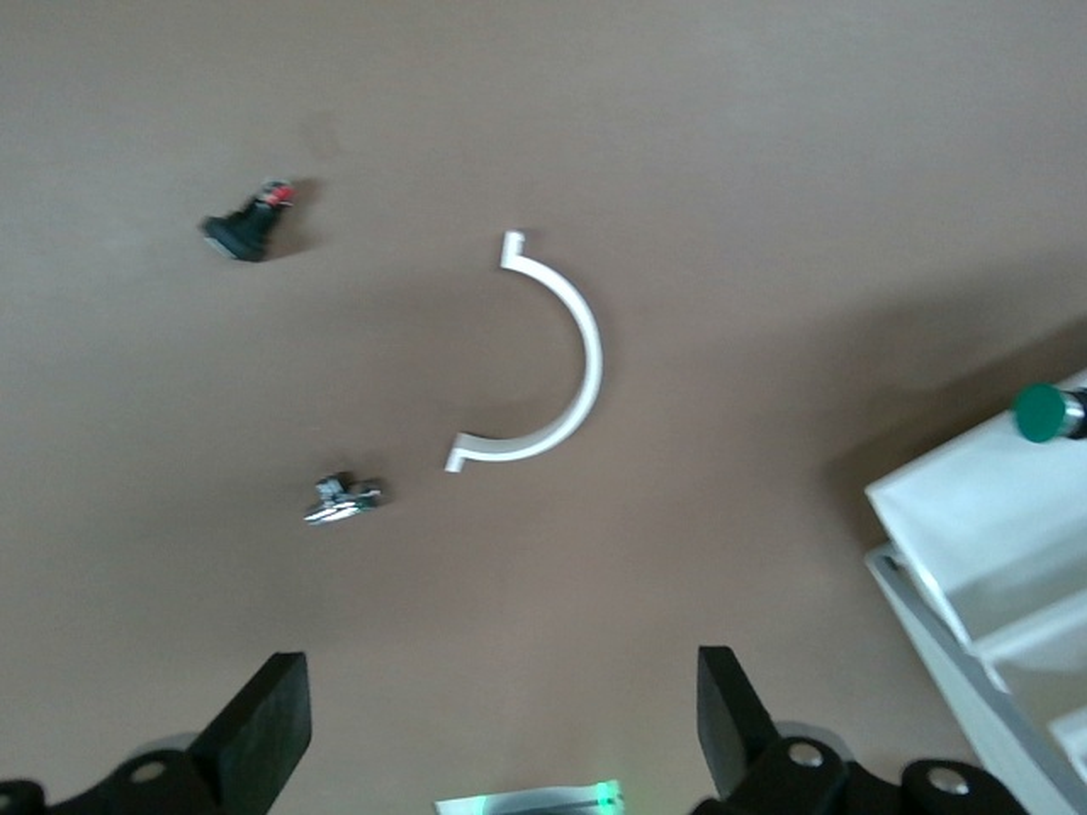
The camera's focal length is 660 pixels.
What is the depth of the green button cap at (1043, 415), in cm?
43.6
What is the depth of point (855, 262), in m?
0.484
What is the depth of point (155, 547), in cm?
58.3
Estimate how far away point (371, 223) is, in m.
0.482
